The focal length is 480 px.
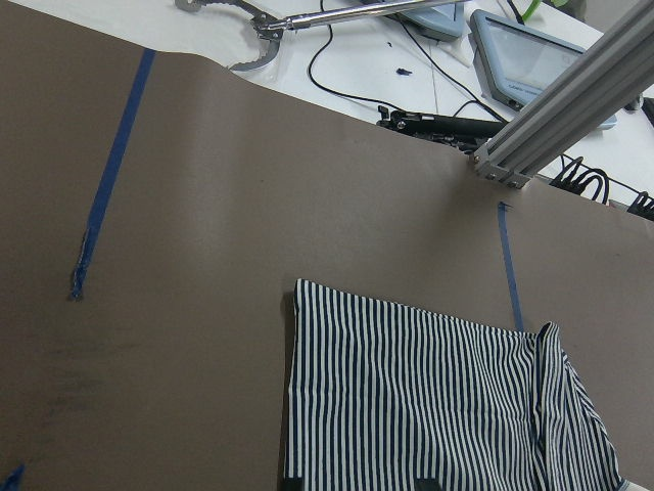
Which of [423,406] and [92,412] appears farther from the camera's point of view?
[423,406]

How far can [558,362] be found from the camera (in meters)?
0.47

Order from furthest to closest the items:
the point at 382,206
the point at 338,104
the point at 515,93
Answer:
the point at 515,93 → the point at 338,104 → the point at 382,206

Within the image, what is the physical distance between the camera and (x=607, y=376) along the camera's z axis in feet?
1.62

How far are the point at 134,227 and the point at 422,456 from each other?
0.936ft

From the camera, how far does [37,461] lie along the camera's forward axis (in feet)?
0.91

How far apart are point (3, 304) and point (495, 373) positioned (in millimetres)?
394

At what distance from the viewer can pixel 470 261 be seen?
49.0 cm

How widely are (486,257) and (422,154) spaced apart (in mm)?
134

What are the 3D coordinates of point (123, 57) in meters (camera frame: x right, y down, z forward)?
(-0.185, -0.172, 0.430)

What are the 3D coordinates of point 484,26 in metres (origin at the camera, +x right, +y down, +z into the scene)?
(0.293, -0.413, 0.883)

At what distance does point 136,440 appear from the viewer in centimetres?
30.2

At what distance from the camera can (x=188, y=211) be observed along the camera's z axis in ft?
1.27

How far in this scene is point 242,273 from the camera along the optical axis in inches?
15.10

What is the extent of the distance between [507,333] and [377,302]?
0.471ft

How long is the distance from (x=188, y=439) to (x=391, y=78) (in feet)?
2.03

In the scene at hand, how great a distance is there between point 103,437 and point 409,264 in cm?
29.0

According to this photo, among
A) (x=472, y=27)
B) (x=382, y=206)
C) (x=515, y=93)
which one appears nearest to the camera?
(x=382, y=206)

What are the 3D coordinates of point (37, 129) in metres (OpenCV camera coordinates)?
(-0.225, -0.092, 0.368)

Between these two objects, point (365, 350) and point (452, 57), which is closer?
point (365, 350)

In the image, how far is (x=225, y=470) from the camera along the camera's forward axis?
315 millimetres

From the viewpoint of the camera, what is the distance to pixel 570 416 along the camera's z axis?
0.45 meters

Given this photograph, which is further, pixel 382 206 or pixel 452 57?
pixel 452 57
